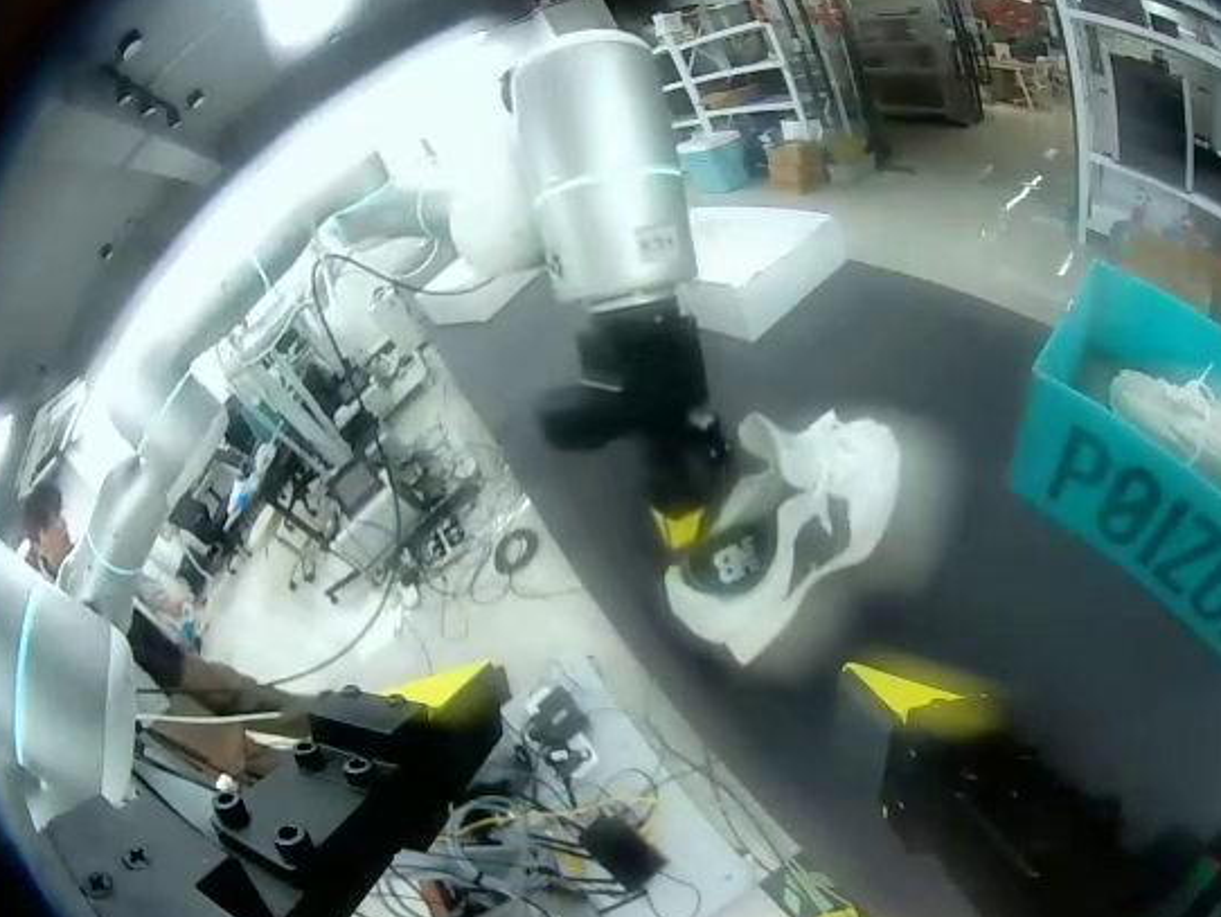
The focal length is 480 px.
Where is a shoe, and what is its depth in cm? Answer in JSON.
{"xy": [807, 517], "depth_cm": 40.0}
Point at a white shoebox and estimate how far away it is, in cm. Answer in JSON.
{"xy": [762, 255], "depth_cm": 67.8}
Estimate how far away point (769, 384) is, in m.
0.64
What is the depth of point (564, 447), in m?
0.30
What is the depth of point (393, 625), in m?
1.74
